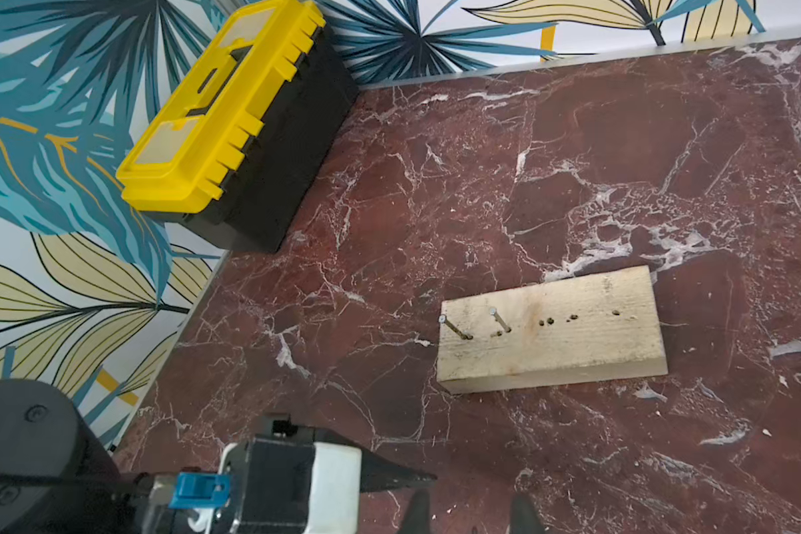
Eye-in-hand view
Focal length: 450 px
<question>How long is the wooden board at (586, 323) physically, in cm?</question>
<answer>19.9</answer>
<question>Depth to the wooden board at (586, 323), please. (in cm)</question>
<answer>39.2</answer>
